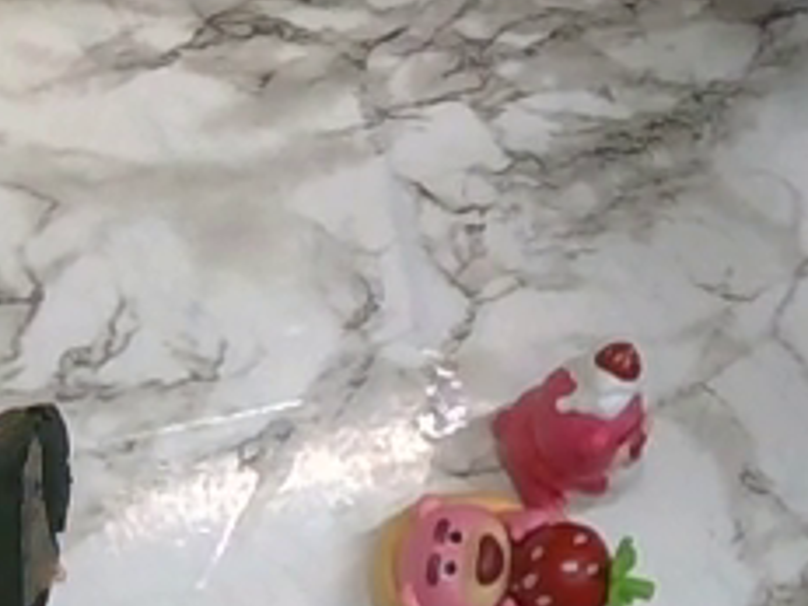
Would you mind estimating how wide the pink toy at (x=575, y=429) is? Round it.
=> 4 cm
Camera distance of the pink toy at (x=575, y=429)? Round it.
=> 40 cm
